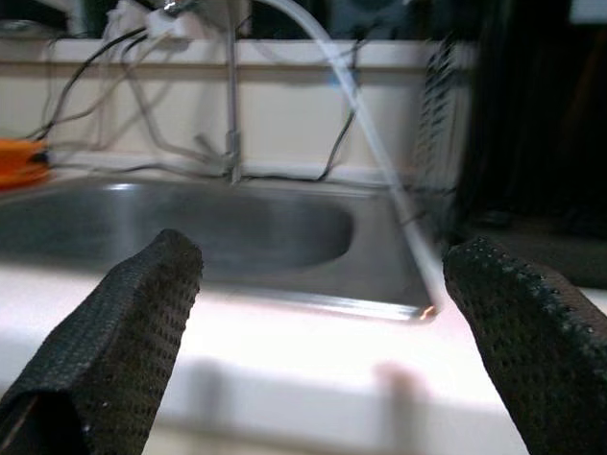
[request] Need the camera-distance difference: point (374, 195) minus point (508, 125). Report lengths in cm. Round it. Answer in JSON.
[reply] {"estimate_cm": 32}
[request] Am I right that point (470, 304) is closer to the camera than point (382, 386), or not? Answer in JSON.
[reply] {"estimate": true}
[request] Need to know if point (413, 217) is further from the camera than point (421, 363). Answer in JSON.
[reply] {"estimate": true}
